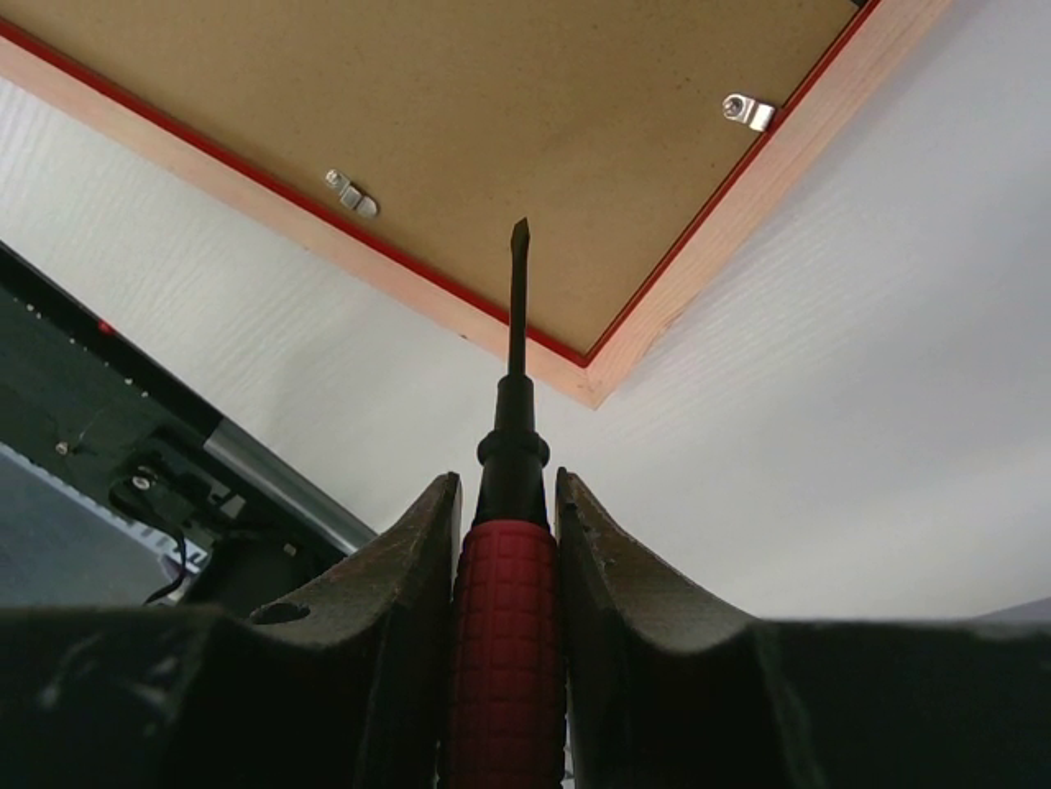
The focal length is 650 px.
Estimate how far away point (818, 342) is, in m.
0.252
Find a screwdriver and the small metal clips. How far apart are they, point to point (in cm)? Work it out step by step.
Screwdriver: pixel (511, 567), depth ≈ 11.6 cm
Small metal clips: pixel (353, 193), depth ≈ 24.1 cm
Offset in the image plane ≈ 12.4 cm
Depth offset = 24.1 - 11.6 = 12.5 cm
Total distance = √(offset in the image plane² + depth offset²) = √(12.4² + 12.5²) = 17.6 cm
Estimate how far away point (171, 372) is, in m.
0.329
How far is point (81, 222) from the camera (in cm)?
28.2
